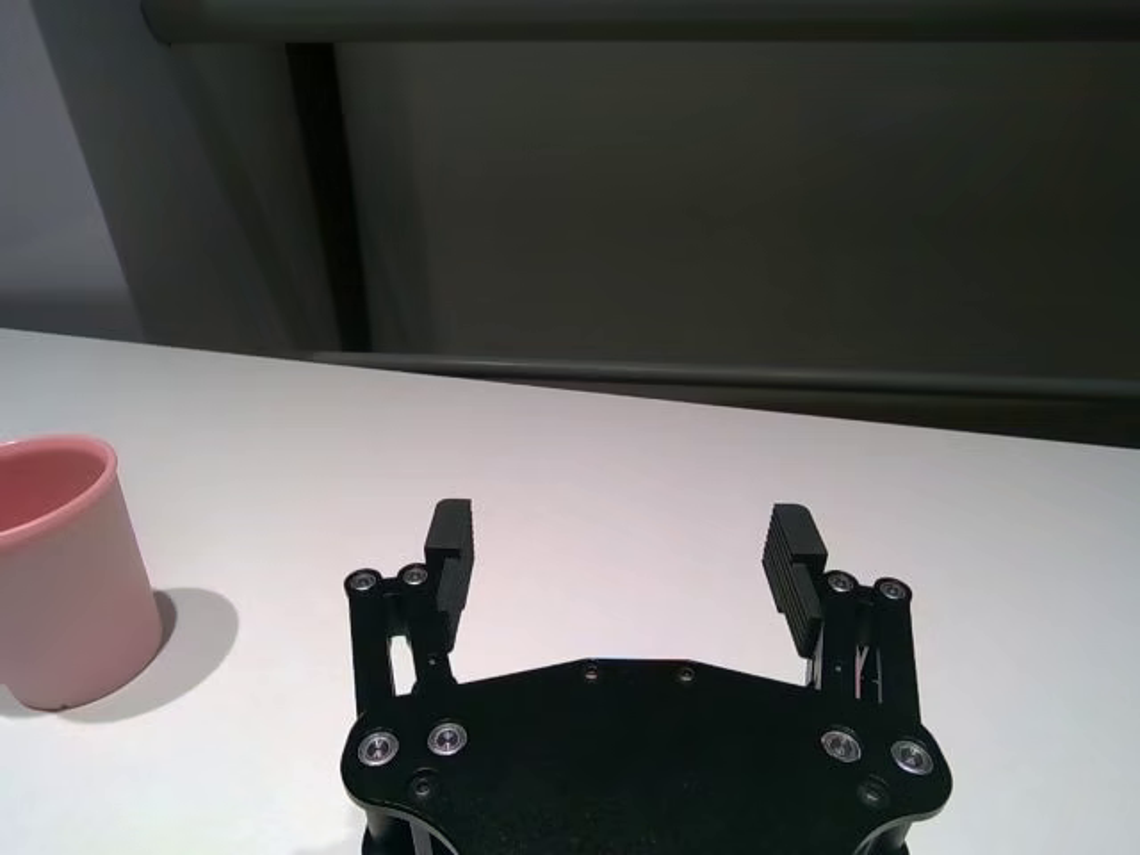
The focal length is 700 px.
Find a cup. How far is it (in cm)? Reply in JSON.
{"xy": [59, 570], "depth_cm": 22.8}
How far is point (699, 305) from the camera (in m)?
0.912
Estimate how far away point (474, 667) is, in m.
0.274
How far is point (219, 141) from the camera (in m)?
0.717
